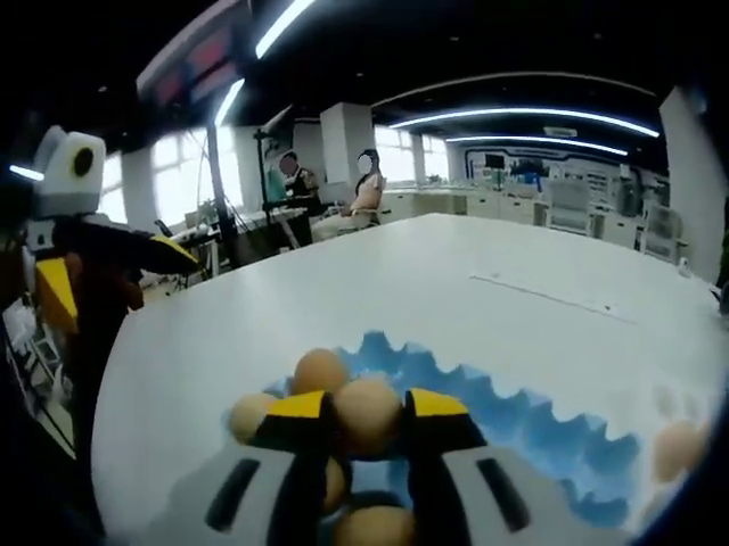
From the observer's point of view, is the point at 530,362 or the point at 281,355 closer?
the point at 530,362

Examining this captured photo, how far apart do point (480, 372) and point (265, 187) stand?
1.818m

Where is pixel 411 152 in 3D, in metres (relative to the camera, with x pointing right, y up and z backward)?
(1.124, 3.284, -5.380)

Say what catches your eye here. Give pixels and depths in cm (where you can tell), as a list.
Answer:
- brown egg (367, 424): 9.9 cm
- blue egg tray (535, 430): 9.5 cm
- white tray (666, 402)

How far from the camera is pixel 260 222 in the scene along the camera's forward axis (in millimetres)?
1834

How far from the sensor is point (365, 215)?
212.7cm

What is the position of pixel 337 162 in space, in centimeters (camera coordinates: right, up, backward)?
(-53.5, 215.7, -389.3)

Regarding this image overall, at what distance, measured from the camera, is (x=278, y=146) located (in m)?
1.454

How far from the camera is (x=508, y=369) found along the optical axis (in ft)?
0.562

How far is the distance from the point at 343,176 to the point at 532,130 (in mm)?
4862

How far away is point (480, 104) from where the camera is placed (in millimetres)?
3330

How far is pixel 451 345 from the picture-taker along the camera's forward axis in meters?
0.215

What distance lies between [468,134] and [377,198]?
4892mm

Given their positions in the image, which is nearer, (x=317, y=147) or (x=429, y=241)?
(x=429, y=241)

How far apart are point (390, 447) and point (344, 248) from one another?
51.6cm

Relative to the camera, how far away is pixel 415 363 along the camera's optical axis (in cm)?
16.4

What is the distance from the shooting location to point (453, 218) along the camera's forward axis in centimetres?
86.3

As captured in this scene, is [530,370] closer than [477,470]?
No
